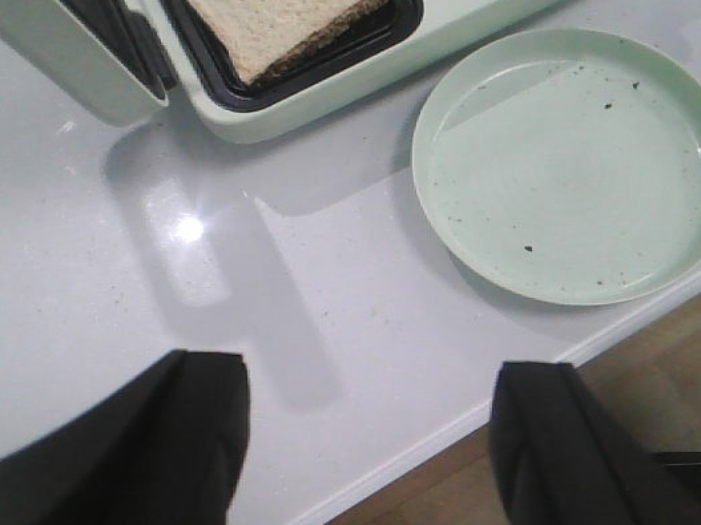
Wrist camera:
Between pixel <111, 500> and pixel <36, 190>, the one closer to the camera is pixel <111, 500>.
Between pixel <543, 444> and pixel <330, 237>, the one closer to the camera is pixel <543, 444>.
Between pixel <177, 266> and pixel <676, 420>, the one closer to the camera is pixel <177, 266>.
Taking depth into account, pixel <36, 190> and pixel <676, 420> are 100.2 cm apart.
